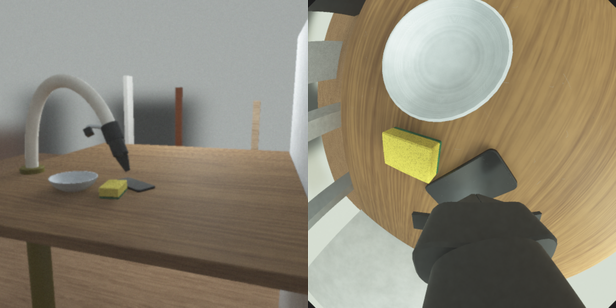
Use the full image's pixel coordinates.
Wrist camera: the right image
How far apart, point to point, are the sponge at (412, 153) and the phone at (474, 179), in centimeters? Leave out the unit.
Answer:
9.2
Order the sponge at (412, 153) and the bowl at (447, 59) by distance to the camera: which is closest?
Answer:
bowl
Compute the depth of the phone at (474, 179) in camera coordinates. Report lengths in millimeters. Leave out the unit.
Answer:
183
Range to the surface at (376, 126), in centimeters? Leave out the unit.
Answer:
21.0
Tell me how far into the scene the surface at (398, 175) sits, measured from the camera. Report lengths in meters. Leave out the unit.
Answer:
0.245
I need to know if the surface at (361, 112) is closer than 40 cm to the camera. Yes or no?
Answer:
Yes.
